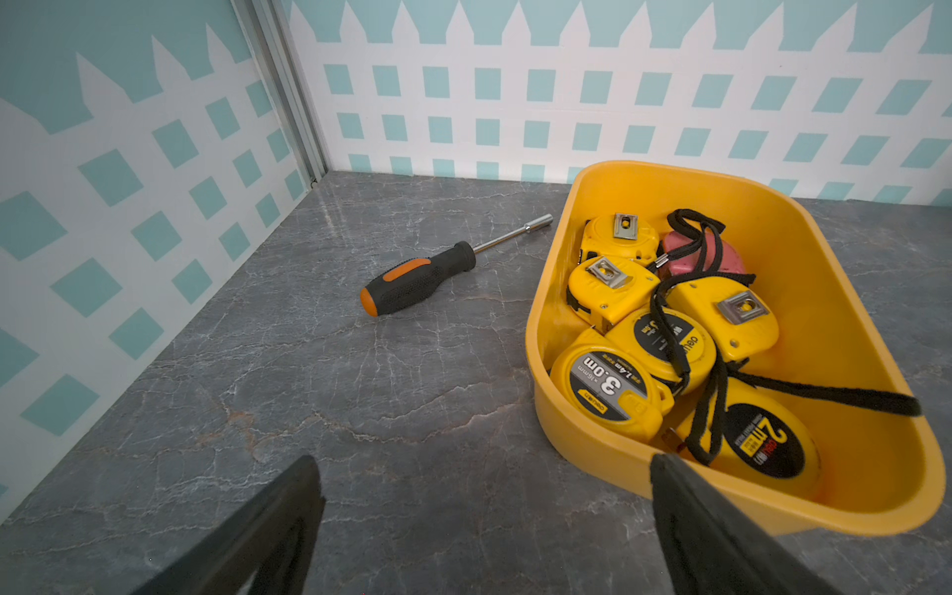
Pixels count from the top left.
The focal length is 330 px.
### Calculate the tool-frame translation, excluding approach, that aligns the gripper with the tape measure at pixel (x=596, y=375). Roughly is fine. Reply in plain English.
To center the tape measure at pixel (x=596, y=375) on the tool axis, the gripper moves 6 centimetres to the right and 3 centimetres down.

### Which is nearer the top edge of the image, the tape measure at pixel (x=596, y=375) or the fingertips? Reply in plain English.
The tape measure at pixel (x=596, y=375) is closer to the top edge than the fingertips.

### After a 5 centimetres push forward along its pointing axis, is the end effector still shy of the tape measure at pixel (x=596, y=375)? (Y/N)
Y

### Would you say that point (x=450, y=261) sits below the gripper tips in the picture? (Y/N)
N.

